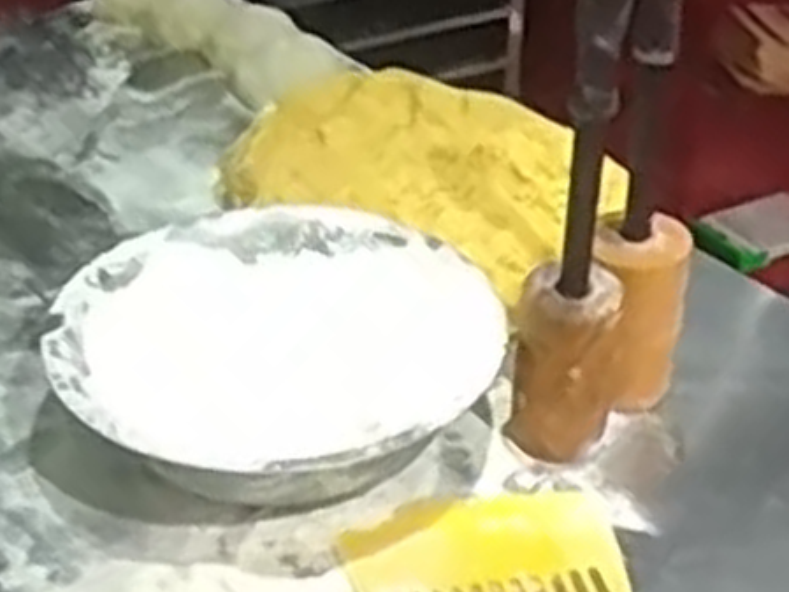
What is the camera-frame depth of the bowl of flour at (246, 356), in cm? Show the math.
Opposite edges: (38, 344), (509, 344)
Real size parallel to the image plane ≈ 30.3 cm
Size in the image = 509 - 38 = 471 px
Focal length ≈ 1410 px
Distance from the camera = focal length * real size / size in the image = 1410 * 30.3 / 471 = 90.7 cm
